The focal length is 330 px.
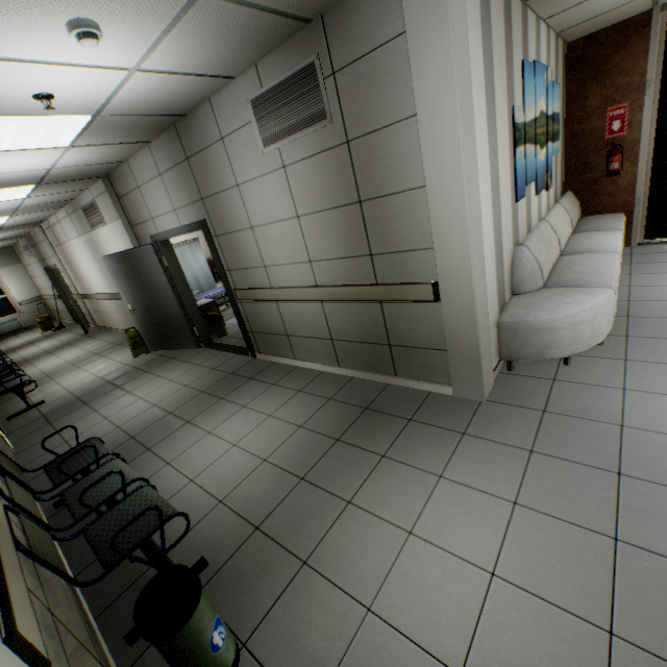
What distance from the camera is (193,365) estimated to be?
5781 millimetres

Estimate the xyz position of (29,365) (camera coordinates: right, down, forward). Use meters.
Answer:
(-7.84, 0.82, 8.60)

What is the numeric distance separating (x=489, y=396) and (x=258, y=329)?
10.6ft

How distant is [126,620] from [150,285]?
5.27 metres

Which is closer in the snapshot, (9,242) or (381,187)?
(381,187)

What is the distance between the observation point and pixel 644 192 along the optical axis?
5.54 metres

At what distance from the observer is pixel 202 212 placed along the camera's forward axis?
4.54m

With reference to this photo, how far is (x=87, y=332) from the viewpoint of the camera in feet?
33.6

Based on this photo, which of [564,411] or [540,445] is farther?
[564,411]

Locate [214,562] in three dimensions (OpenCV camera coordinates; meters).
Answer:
(-0.83, 1.58, 2.31)

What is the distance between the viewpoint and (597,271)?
362 cm

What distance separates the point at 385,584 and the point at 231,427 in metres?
2.36

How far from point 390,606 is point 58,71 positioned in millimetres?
3986

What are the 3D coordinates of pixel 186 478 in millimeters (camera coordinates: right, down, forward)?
(-1397, 1378, 3160)

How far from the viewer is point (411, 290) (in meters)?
3.04

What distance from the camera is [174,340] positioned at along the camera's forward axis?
6.58m

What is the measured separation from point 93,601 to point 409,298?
3.27 meters

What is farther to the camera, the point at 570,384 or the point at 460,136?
the point at 570,384

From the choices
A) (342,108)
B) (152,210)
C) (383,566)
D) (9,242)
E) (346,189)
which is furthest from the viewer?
(9,242)

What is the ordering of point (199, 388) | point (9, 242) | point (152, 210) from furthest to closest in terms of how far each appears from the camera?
point (9, 242), point (152, 210), point (199, 388)

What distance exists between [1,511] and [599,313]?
4.49 metres

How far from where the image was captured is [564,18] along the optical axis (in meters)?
4.00

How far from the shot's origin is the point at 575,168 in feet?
19.0
